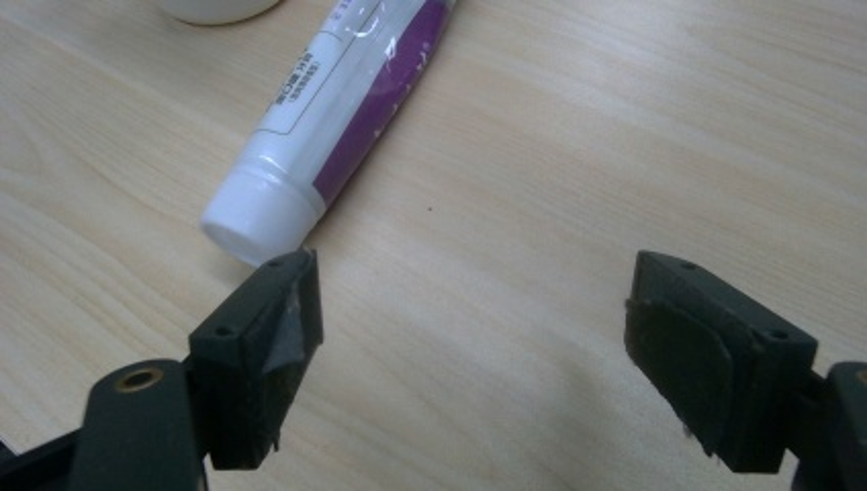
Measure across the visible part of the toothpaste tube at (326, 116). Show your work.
True size ≈ 3.2 cm
Opposite edges: (282, 87), (370, 146)
Apparent size = √((370 − 282)² + (146 − 87)²) = 106 px
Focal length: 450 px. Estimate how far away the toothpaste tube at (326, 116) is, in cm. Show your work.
Distance = focal length × true size ÷ apparent size = 450 × 3.2 ÷ 106 = 13.6 cm
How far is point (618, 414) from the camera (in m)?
0.12
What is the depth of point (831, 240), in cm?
14.2
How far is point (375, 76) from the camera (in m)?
0.15
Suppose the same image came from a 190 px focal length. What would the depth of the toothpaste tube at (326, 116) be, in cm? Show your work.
Distance = focal length × true size ÷ apparent size = 190 × 3.2 ÷ 106 = 5.7 cm
